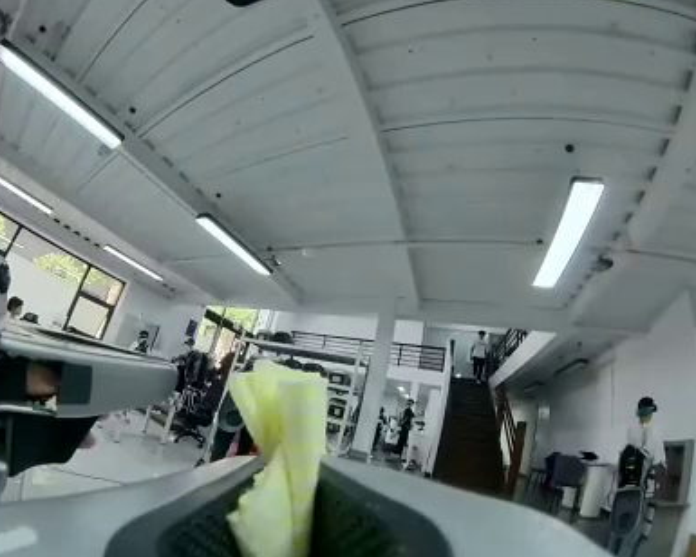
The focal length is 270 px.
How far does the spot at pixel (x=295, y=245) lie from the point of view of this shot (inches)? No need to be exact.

126 in.

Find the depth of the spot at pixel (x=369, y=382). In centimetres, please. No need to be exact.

345 cm.

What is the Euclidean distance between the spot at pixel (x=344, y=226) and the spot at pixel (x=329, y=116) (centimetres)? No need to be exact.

117 cm.

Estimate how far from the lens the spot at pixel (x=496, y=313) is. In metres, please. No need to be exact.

3.49 m.

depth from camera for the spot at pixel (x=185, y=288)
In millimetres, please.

4434 mm.

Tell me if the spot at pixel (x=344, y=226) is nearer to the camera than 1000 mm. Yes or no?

No.

